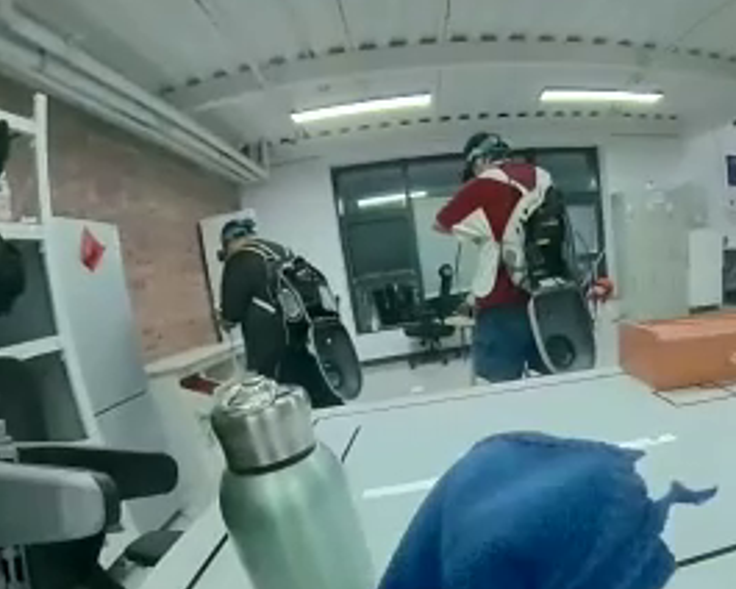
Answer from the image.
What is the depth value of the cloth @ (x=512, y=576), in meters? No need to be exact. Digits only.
0.08
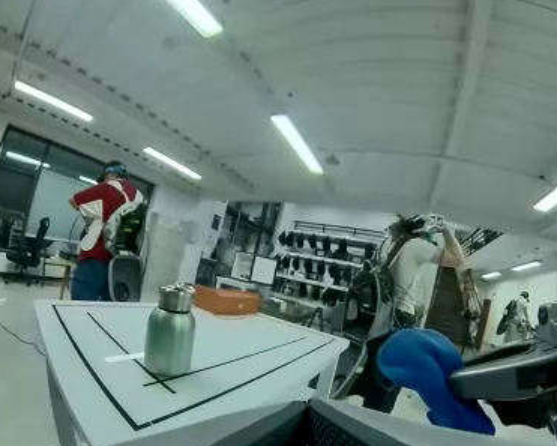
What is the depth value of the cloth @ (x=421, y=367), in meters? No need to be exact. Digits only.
0.15
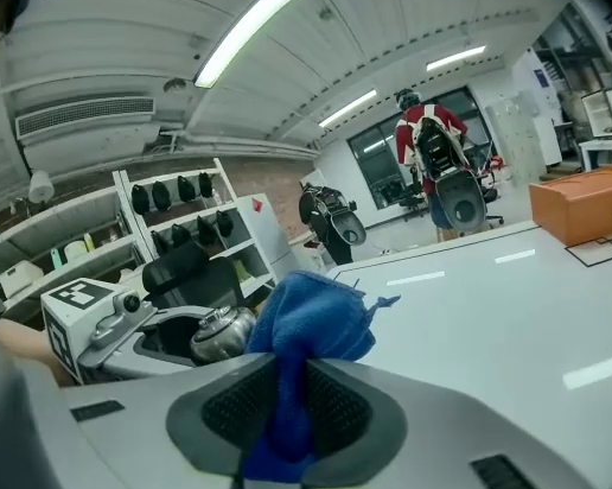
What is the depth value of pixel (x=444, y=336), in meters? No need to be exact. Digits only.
0.16
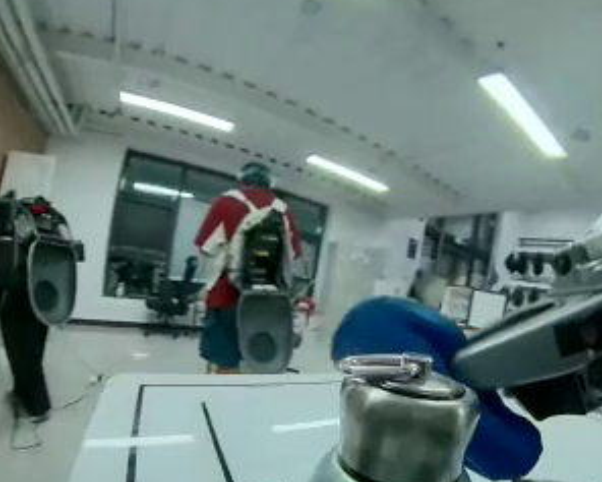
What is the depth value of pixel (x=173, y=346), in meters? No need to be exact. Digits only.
3.89
